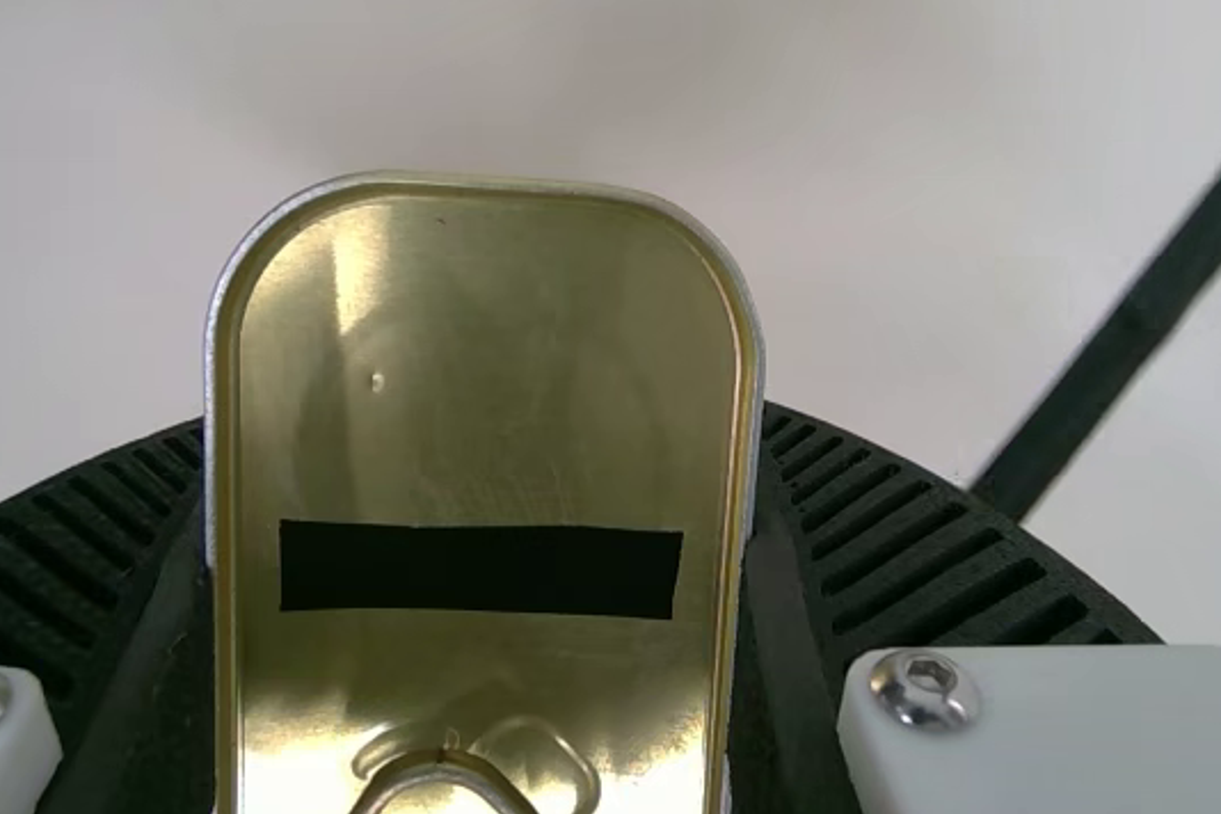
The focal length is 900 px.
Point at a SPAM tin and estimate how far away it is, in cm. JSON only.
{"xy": [490, 369], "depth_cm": 9.2}
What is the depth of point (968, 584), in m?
0.079
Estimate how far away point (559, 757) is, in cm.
9.5
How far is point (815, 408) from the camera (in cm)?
23.5
